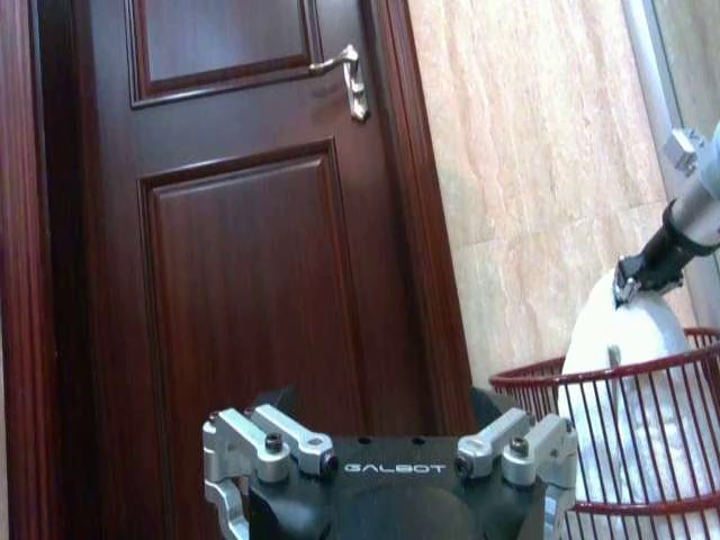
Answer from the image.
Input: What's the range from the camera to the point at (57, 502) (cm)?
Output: 64.0 cm.
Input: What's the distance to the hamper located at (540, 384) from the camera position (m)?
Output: 0.556 m.
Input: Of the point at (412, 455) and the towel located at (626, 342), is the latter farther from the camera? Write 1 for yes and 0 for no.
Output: 1
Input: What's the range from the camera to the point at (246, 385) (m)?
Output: 0.780 m.
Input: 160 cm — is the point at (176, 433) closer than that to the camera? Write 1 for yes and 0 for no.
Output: 1
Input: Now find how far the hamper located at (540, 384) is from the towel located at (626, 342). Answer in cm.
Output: 12.8 cm.
